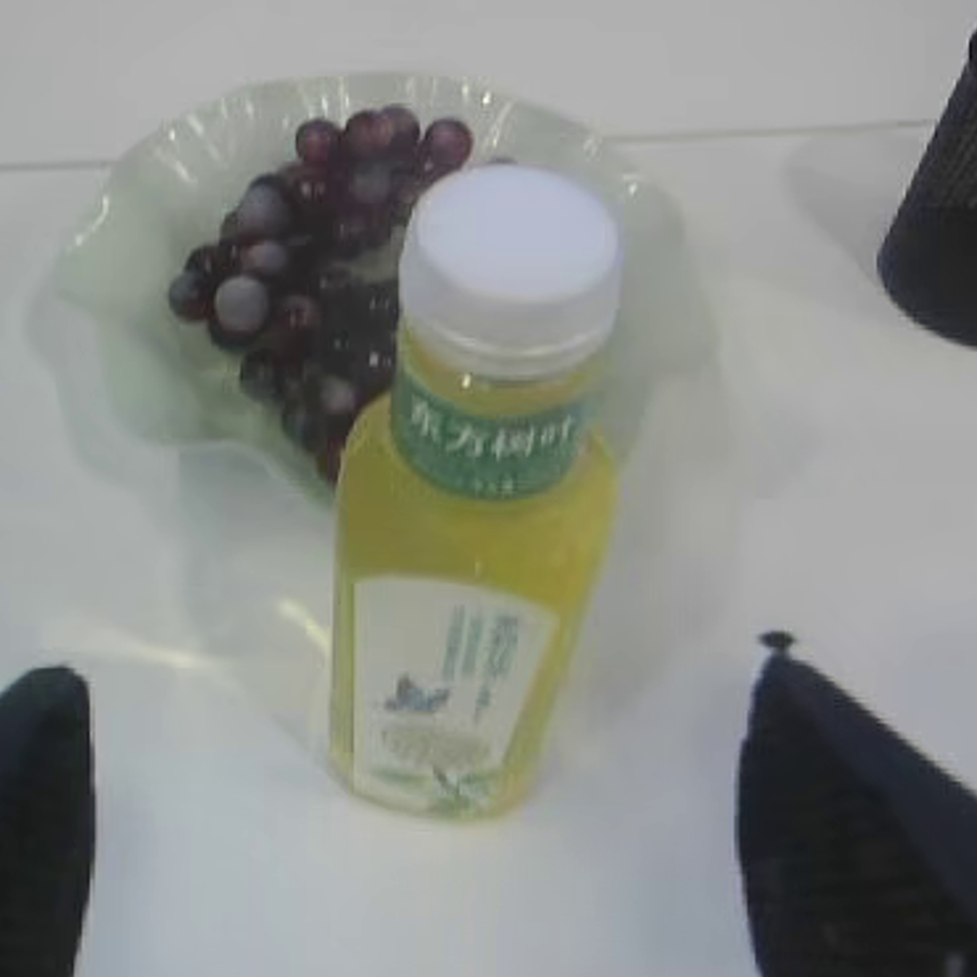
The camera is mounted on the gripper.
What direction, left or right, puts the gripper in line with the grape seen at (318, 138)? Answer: Left.
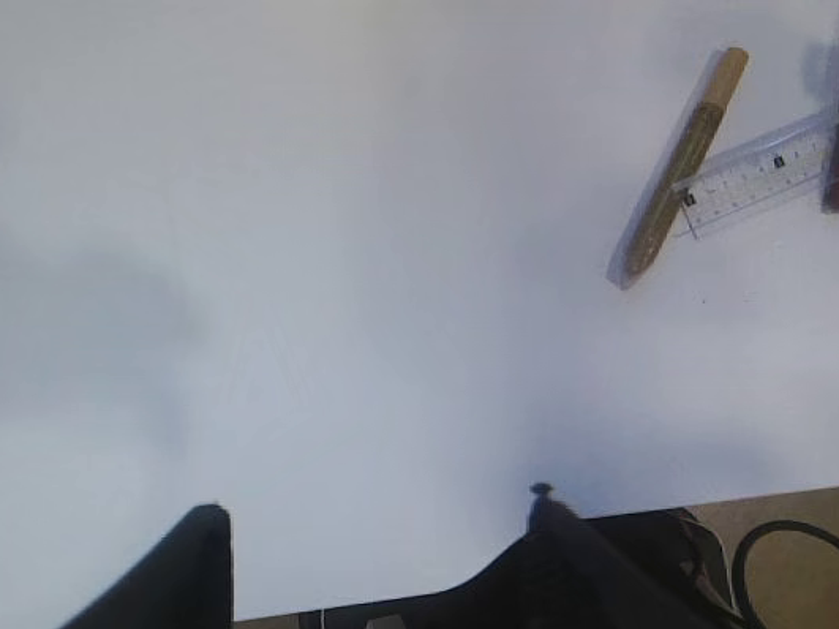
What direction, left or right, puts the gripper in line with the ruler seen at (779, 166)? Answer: Right.
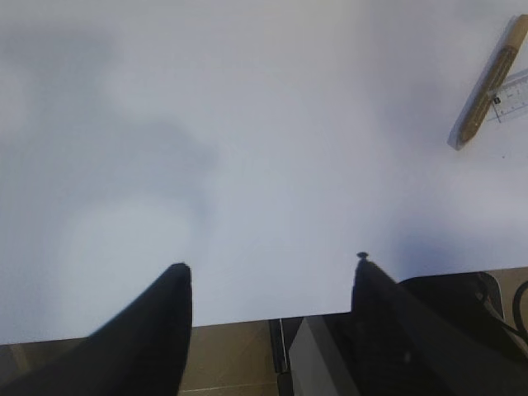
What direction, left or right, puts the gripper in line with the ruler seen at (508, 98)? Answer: Right.
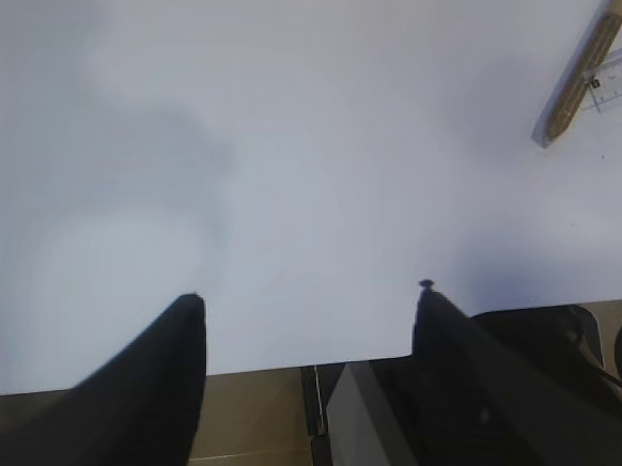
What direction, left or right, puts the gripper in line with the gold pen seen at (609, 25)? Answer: Right.
